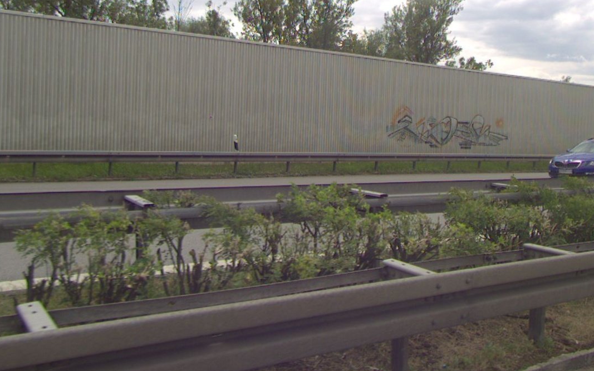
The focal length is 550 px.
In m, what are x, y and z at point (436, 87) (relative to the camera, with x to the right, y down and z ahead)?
(6.33, -4.28, 24.70)

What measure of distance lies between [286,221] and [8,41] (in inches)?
562

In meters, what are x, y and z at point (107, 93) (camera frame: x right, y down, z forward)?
(-5.89, -2.75, 16.76)

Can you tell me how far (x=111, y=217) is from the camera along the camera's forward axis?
11.4 feet

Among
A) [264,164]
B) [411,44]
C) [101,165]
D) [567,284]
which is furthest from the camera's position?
[411,44]

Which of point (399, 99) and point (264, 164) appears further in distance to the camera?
point (399, 99)

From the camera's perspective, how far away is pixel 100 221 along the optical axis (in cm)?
325

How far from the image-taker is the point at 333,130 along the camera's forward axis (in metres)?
21.7

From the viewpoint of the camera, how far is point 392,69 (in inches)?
911

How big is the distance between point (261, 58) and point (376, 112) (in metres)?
5.82

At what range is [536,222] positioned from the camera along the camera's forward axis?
465 centimetres

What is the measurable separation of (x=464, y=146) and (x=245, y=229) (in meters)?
24.0

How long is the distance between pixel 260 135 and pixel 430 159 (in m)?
8.31

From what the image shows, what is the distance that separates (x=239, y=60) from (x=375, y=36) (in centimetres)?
3801

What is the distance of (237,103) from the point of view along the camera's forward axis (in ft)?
63.2

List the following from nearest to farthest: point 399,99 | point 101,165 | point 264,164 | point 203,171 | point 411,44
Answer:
point 101,165, point 203,171, point 264,164, point 399,99, point 411,44

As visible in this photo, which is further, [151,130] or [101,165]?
[151,130]

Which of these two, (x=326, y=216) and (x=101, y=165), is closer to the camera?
(x=326, y=216)

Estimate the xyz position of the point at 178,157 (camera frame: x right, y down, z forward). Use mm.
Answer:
(-3551, -810, 16421)

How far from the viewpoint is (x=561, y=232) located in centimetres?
509

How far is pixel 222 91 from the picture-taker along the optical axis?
18914 mm

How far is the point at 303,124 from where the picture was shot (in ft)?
68.7

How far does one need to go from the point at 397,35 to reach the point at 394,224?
179 ft
